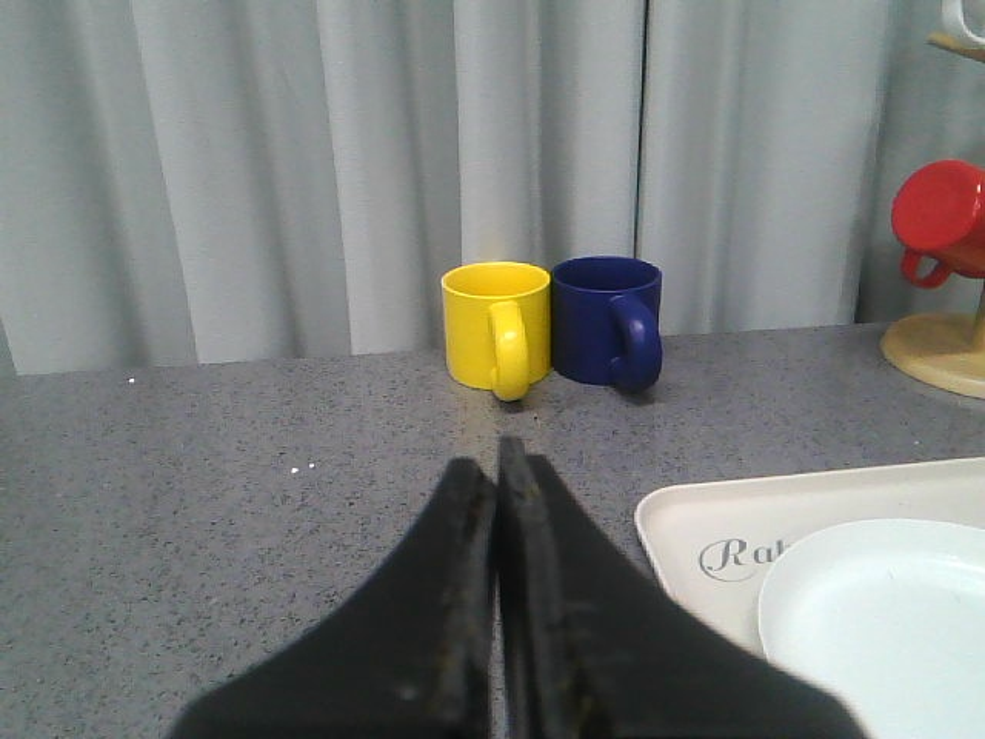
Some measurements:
### Edge to edge, how wide is the yellow mug?
a) 8 cm
b) 39 cm
c) 23 cm
d) 14 cm
a

### Please tell me whether the white plate @ <873, 604> or the yellow mug is farther from the camera.
a) the white plate
b) the yellow mug
b

